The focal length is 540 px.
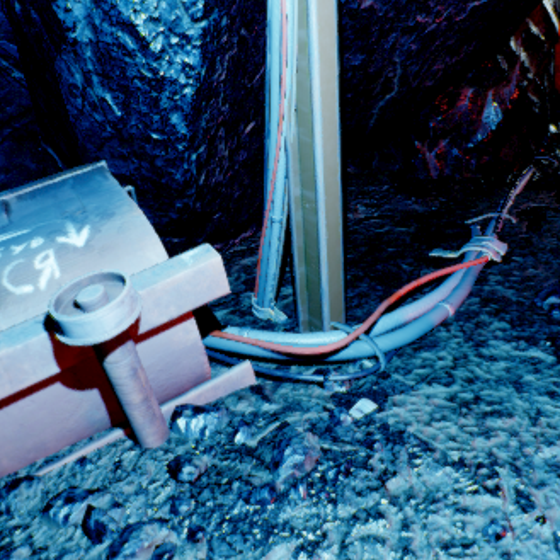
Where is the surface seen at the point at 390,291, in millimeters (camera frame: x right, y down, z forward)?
(573, 49, 2859)

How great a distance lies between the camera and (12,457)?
6.58ft

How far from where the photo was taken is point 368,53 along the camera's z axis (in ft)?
10.2

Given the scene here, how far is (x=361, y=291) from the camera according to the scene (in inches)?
114

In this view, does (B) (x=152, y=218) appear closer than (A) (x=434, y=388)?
No

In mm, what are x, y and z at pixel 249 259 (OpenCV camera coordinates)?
(-200, -146, 3496)

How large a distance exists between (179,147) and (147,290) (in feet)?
3.41

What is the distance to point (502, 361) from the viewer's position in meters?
2.23

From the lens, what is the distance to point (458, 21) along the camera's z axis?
3077 mm

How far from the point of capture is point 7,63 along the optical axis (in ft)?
8.64

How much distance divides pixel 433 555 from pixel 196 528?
2.23ft

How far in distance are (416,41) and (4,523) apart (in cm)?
307

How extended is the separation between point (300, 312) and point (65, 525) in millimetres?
1253

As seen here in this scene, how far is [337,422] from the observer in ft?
6.68

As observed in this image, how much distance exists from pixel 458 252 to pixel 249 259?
1.27 m

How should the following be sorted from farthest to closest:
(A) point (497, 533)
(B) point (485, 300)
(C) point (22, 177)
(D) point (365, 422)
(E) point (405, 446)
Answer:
(C) point (22, 177) > (B) point (485, 300) > (D) point (365, 422) > (E) point (405, 446) > (A) point (497, 533)

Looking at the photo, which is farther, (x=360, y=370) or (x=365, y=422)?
(x=360, y=370)

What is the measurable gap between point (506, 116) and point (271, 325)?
99.3 inches

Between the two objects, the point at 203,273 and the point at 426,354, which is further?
the point at 426,354

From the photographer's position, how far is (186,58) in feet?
7.86

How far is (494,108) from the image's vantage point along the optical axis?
3.92 m

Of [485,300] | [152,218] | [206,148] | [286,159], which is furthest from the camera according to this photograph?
[152,218]

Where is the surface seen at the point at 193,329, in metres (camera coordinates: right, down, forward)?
(-0.34, 0.18, 2.14)
